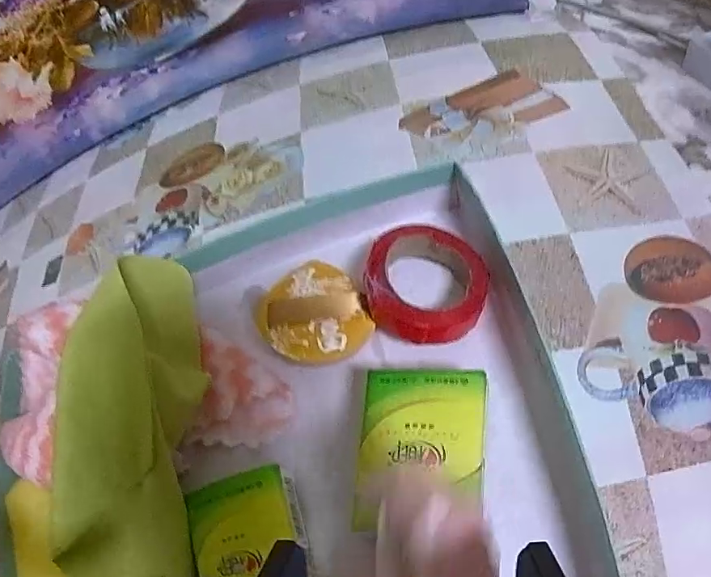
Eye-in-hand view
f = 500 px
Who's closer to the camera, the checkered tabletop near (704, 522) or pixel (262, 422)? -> Pretty sure it's the checkered tabletop near (704, 522).
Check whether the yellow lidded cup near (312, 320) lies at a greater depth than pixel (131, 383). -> Yep
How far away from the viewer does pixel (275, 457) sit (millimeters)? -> I'd say 208 mm.
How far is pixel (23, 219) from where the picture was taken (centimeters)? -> 40.5 cm, roughly.
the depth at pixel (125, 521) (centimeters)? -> The depth is 17.3 cm.
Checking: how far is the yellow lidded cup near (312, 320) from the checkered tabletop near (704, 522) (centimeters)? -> Estimated: 18.7 cm.
